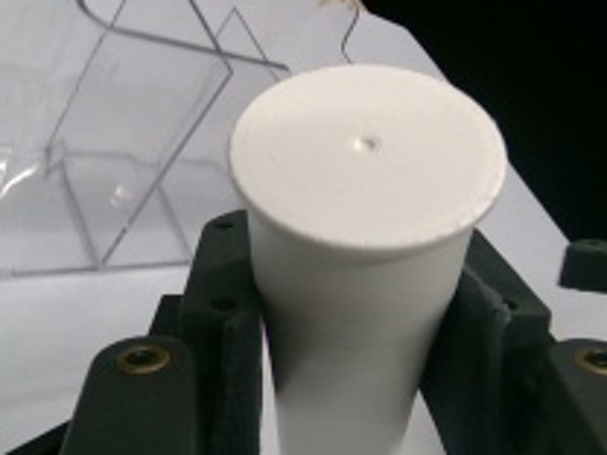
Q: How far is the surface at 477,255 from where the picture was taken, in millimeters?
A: 92 mm
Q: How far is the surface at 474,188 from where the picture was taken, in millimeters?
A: 72 mm
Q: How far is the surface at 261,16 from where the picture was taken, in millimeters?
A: 239 mm
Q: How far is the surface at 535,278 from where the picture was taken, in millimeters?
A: 438 mm
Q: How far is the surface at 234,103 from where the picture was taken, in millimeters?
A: 180 mm
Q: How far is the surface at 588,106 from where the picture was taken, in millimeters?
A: 800 mm
